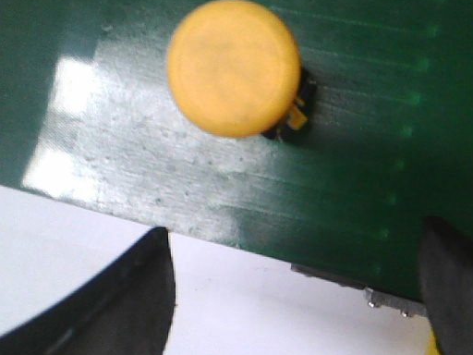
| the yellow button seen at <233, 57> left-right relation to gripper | Left. |
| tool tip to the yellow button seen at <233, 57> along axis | 3.0cm. |
